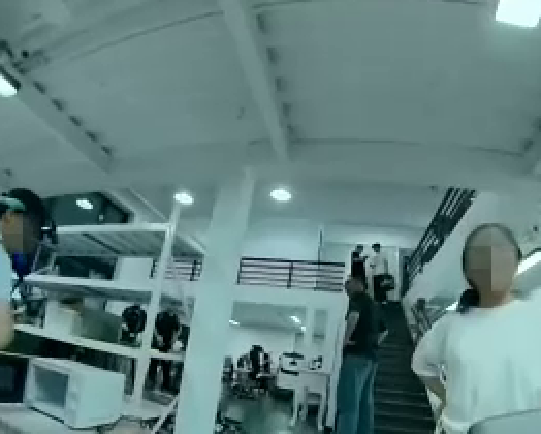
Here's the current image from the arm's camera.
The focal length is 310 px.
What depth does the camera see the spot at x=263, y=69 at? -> 185.2 centimetres
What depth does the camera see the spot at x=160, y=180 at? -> 293.8 centimetres
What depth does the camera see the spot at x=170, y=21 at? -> 178.6 centimetres
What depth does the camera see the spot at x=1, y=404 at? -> 94.5 centimetres
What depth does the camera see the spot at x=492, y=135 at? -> 213.1 centimetres
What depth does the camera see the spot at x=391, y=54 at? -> 179.9 centimetres
